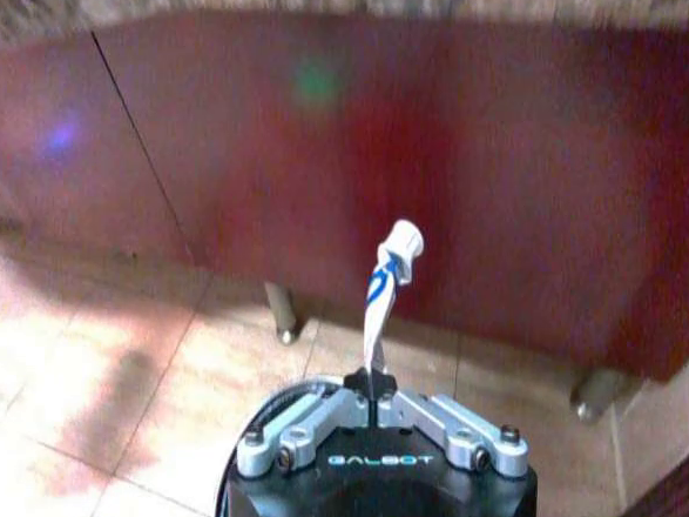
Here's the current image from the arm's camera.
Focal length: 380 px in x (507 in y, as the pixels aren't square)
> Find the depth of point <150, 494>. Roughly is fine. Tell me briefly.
That's 73 cm.
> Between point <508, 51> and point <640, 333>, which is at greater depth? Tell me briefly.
Point <640, 333>, I'd say.
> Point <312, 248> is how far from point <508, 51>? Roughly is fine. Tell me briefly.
Best guess: 34 cm.
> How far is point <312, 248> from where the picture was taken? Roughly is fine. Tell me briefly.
I'd estimate 59 cm.
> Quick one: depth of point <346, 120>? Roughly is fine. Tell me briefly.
44 cm from the camera.
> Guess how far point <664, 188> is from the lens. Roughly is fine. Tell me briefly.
Somewhere near 37 cm.
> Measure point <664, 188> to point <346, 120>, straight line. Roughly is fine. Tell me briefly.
Around 33 cm, point to point.
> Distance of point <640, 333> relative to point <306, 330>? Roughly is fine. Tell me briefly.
Somewhere around 61 cm.
